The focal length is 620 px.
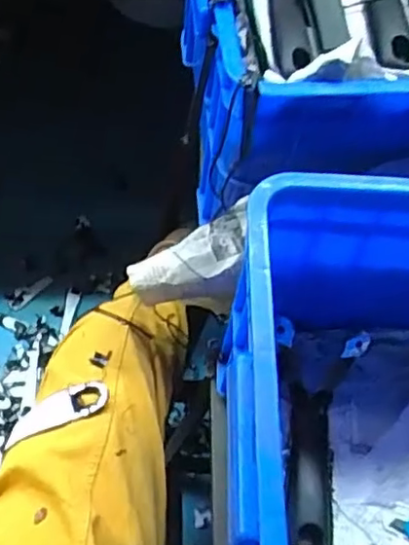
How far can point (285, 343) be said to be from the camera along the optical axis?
0.56 metres

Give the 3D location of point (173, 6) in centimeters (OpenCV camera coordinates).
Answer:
(-7.3, -62.0, 144.8)

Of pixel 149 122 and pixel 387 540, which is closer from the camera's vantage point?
pixel 387 540

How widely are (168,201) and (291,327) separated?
2.577 ft

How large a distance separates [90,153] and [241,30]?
2.490ft

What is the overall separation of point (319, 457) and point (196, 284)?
178 millimetres

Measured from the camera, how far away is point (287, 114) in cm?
45.9

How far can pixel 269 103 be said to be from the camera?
1.444 feet

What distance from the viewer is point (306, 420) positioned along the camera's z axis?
53.8 centimetres

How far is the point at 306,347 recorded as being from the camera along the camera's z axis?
1.847 ft

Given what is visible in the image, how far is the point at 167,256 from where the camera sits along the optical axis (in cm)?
51.7

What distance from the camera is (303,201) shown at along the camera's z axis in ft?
1.42

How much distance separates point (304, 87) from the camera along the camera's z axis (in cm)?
43.9

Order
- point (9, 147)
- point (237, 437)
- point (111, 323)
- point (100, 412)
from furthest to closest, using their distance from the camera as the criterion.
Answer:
point (9, 147), point (111, 323), point (100, 412), point (237, 437)

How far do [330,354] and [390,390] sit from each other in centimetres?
6.0

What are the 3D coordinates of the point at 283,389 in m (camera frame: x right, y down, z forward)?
(0.068, 0.102, 0.547)

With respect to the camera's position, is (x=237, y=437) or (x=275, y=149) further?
(x=275, y=149)

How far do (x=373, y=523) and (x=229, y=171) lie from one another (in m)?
0.30

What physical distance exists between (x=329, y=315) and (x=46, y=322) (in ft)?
2.29

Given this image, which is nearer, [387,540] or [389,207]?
[389,207]

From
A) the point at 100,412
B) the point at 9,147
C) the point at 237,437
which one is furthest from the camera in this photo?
the point at 9,147

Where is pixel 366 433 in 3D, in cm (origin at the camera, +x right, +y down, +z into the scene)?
(13.7, 13.8, 54.2)

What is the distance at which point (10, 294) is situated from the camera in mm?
1144
